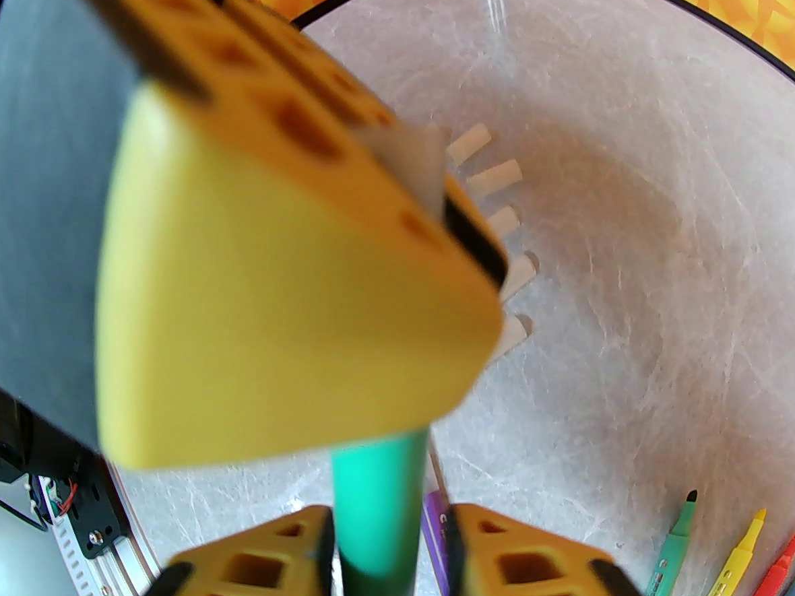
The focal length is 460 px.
Query: on the wrist cam picture how far up or down is the teal marker at pixel (660, 586) from where the fingers aim
Give it in millimetres.
Result: 128 mm down
Query: gripper to the teal marker at pixel (660, 586): go left or go right?
Result: right
Query: From the tips of the fingers, how far forward along the approach axis is the teal marker at pixel (660, 586), in millimetres?
Result: about 8 mm
